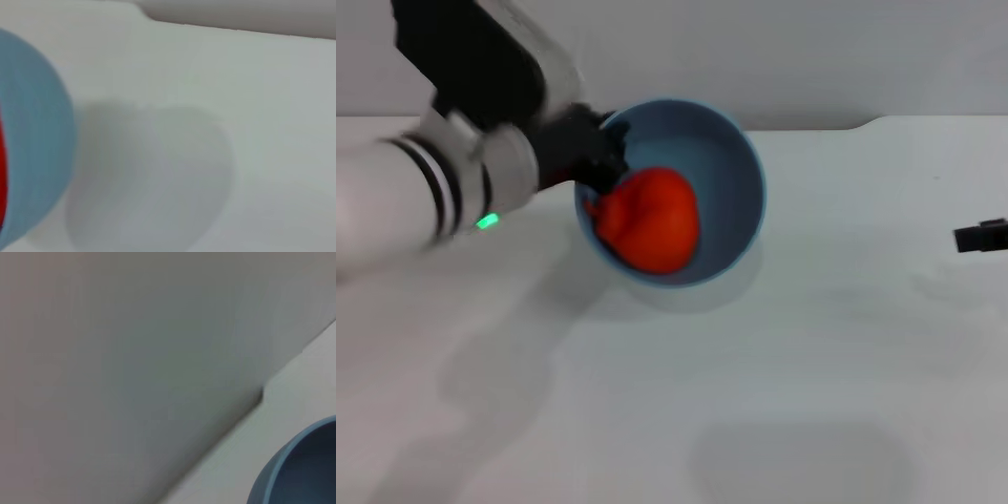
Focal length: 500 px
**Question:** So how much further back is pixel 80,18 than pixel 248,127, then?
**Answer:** 18.6 cm.

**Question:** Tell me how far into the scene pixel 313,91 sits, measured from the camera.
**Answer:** 43.9 cm.

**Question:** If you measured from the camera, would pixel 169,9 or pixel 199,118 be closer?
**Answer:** Pixel 199,118.

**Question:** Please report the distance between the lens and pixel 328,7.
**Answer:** 46.7 cm.

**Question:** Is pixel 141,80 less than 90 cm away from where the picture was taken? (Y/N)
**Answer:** Y.

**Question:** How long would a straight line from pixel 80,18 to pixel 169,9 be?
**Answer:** 12.2 cm.

